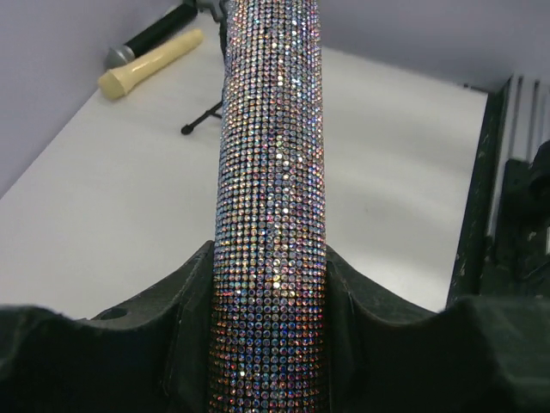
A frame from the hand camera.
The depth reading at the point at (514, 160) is 56.3 cm.
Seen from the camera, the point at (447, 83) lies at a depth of 65.4 cm.
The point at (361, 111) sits 62.3 cm from the camera.
